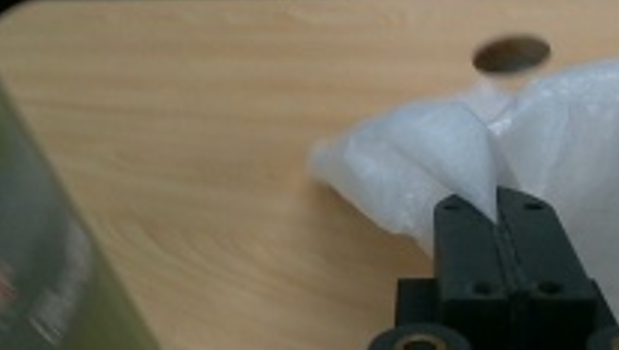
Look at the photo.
When you look at this photo, can you tell me which of the two, the spot at pixel column 342, row 345 or the spot at pixel column 482, row 234, is positioned farther away from the camera that took it? -> spot at pixel column 342, row 345
how much farther is the spot at pixel column 264, row 291 compared to the spot at pixel column 363, row 348
[cm] Digits only. -> 4.4
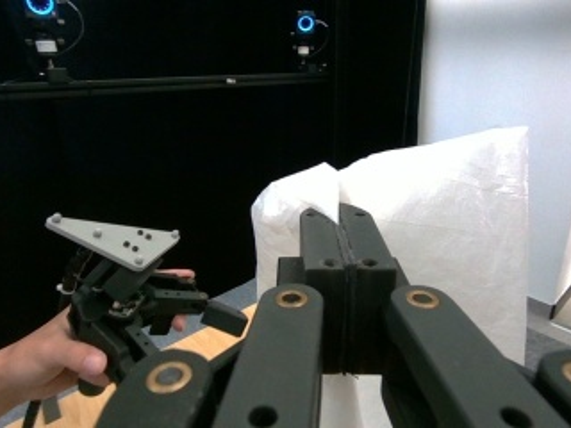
When you look at this photo, can you tell me which of the two, the spot at pixel column 286, row 168 or the spot at pixel column 163, row 75, is positioned farther away from the camera that took it? -> spot at pixel column 286, row 168
how much farther is the spot at pixel column 202, row 220 compared to the spot at pixel column 43, row 74
[cm] Digits only. -> 41.6
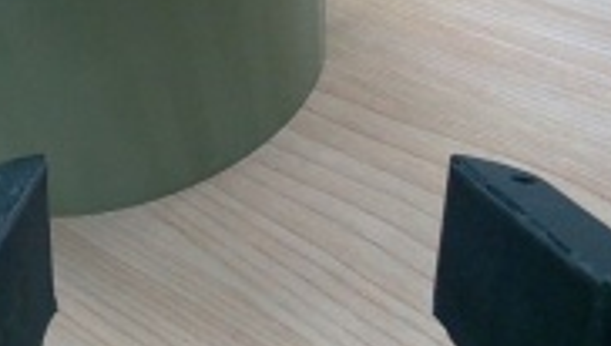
When you look at this photo, can you tell me which of the two, the spot at pixel column 229, row 263 or the spot at pixel column 609, row 58, is positioned farther away from the camera that took it? -> spot at pixel column 609, row 58
